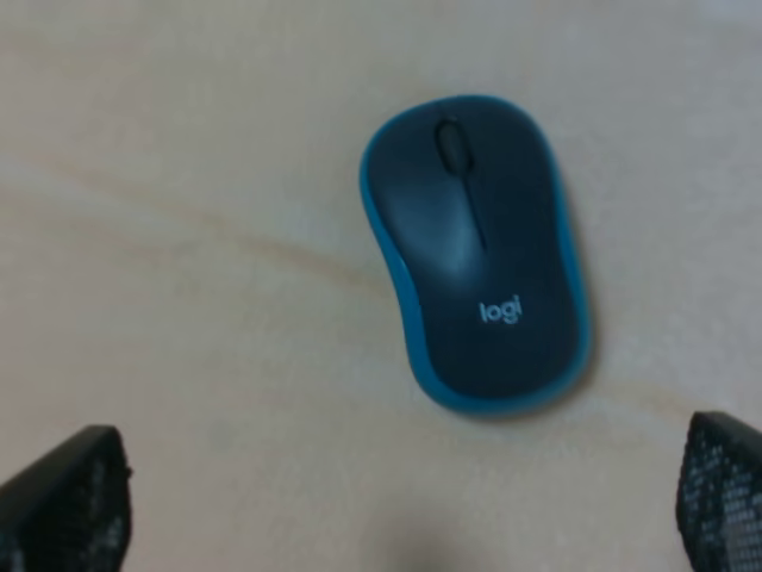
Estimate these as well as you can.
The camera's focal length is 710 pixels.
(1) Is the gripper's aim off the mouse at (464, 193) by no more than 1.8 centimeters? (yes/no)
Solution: no
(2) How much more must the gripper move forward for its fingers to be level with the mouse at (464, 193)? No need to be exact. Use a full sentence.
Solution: Counting only the direction the gripper points, the mouse at (464, 193) is ahead of the jaw tips by 9 centimeters.
